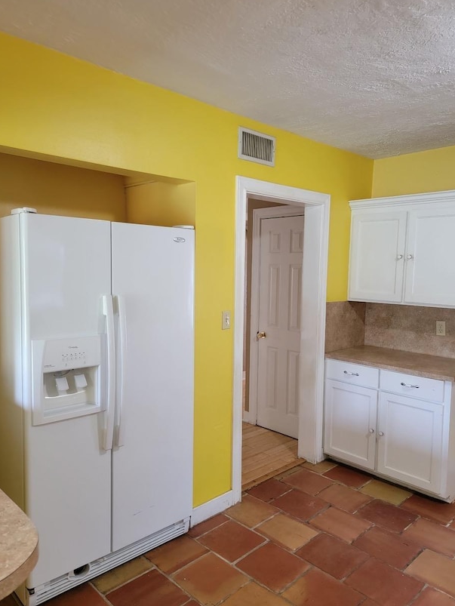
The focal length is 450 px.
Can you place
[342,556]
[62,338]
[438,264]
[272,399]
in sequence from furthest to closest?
[272,399]
[438,264]
[342,556]
[62,338]

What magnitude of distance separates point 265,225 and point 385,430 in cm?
207

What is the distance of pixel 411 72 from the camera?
2107 mm

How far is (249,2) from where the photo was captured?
1.56m

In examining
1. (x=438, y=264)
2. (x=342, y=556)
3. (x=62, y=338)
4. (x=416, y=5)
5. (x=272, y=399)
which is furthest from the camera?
(x=272, y=399)

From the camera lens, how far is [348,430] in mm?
3468

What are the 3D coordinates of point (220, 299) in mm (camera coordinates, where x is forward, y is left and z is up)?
(2787, 42, 23)

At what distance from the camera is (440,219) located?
3.13 meters

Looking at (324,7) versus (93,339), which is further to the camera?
(93,339)

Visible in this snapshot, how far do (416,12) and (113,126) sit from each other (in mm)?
1397

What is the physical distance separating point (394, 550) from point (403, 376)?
109cm

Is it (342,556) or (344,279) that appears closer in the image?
(342,556)

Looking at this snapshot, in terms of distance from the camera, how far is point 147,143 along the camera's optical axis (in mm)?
2365

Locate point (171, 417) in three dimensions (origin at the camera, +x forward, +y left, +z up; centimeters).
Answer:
(250, 31, -63)

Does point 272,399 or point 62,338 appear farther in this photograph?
point 272,399

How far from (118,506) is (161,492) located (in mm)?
270

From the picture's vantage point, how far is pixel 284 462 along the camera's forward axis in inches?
142

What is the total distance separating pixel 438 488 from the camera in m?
2.97

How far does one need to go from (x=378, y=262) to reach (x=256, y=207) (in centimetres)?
133

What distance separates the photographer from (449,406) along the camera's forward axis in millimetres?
2892

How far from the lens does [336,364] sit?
3513 mm

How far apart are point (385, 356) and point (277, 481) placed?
4.06 feet

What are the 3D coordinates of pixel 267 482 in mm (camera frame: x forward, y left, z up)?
(3302, -292, -1308)
